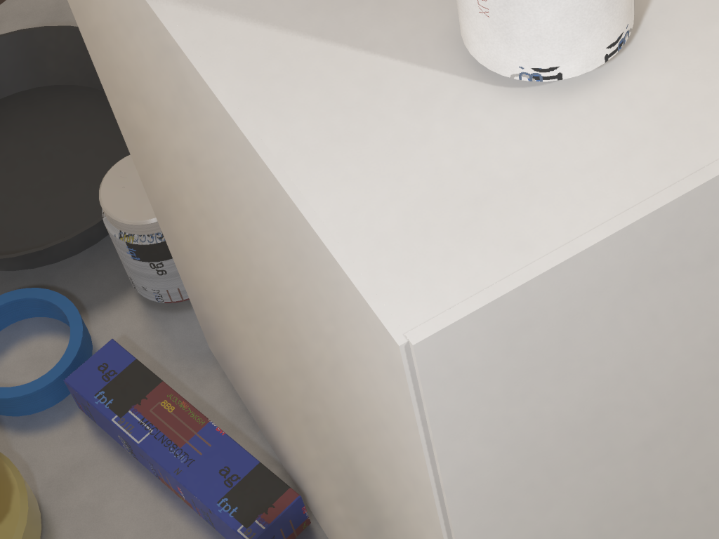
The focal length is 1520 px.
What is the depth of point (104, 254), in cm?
114.0
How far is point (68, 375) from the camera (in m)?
1.057
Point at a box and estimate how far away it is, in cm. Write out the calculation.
Position in the image: (185, 448)
Edges: (162, 481), (212, 422)
Size in the image = sqrt((212 - 162)**2 + (481 - 422)**2) = 77 px
Real size ~ 5.2 cm
Distance from the camera = focal length * real size / size in the image = 1520 * 5.2 / 77 = 102.6 cm
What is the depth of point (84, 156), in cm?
119.9
